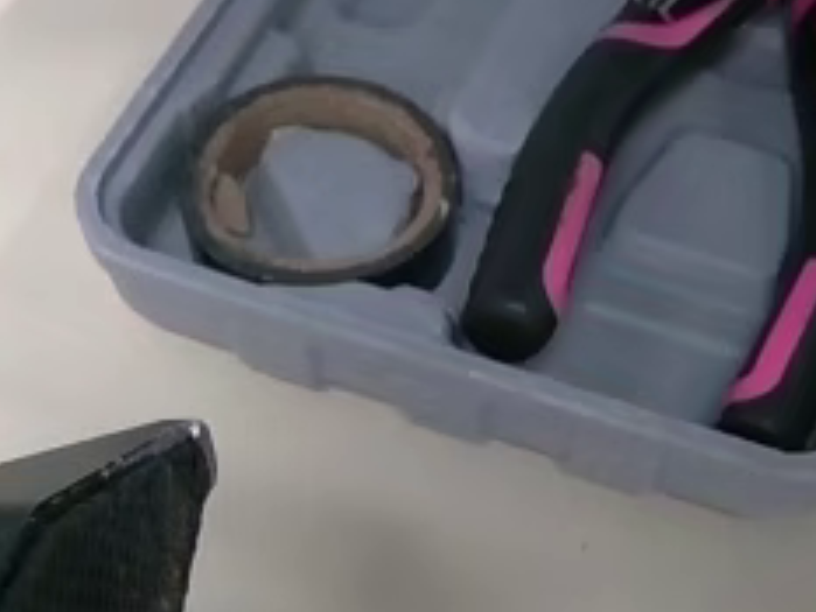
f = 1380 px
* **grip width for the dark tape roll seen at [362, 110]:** 0.041 meters.
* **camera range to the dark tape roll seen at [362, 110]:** 0.219 meters.
